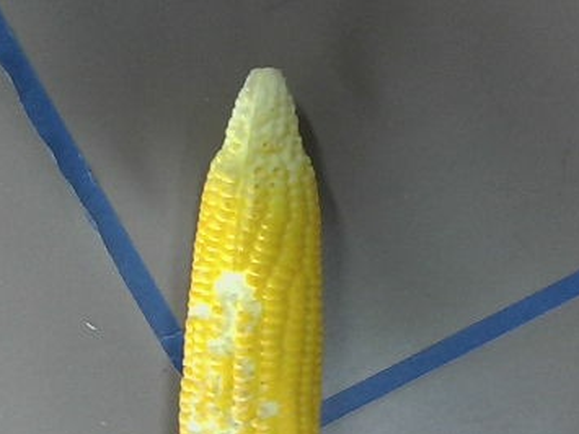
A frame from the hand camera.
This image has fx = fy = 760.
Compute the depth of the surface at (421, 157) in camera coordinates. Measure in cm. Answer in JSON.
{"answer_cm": 29.4}

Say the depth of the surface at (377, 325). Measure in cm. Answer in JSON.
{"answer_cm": 30.7}

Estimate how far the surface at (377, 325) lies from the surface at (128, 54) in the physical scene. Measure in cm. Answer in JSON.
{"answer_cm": 14.3}

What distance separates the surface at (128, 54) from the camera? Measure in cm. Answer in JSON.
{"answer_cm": 27.6}

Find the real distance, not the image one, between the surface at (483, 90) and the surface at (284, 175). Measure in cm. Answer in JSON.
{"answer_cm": 9.2}

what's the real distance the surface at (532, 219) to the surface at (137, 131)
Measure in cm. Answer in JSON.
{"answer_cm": 15.9}

